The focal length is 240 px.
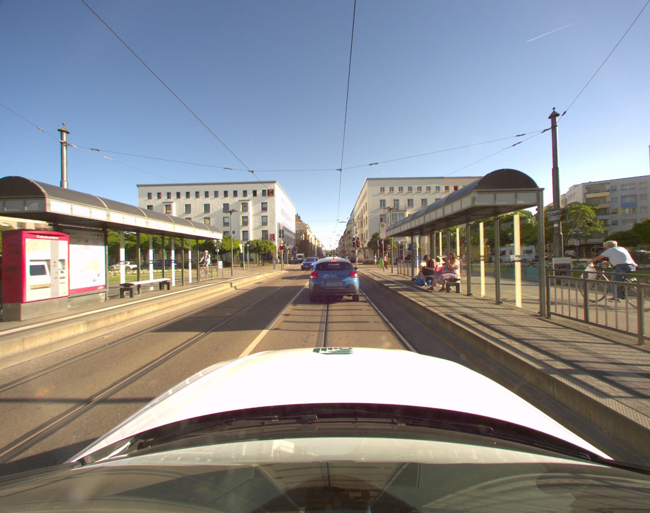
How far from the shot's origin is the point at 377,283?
37.3ft

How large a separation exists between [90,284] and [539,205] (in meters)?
11.5

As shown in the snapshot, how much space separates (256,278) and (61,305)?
1034cm

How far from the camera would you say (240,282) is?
13252 mm

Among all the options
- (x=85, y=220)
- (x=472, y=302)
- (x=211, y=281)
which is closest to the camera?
(x=472, y=302)

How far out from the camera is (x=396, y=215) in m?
51.8

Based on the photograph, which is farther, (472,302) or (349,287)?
(349,287)

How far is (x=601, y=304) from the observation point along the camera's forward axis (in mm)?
6413

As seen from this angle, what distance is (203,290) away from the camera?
9.43 metres

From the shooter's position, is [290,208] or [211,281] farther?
[290,208]

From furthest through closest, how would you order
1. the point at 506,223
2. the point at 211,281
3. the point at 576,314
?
1. the point at 506,223
2. the point at 211,281
3. the point at 576,314

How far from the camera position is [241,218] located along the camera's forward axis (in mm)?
52640

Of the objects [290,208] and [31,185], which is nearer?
[31,185]

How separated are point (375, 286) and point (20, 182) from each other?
10.5m

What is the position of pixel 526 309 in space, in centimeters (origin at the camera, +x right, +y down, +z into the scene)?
(439, 119, 541)

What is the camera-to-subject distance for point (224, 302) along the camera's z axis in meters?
8.69

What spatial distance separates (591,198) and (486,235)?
45.7 meters

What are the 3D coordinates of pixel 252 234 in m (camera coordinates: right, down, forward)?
(-16.82, -4.34, 52.82)

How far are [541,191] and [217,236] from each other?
12324 mm

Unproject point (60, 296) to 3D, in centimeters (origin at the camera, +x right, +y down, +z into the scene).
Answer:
(-648, 98, 586)

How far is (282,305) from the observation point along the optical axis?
764 centimetres

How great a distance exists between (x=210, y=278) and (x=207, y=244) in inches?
1240

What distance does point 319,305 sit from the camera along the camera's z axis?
7.70m
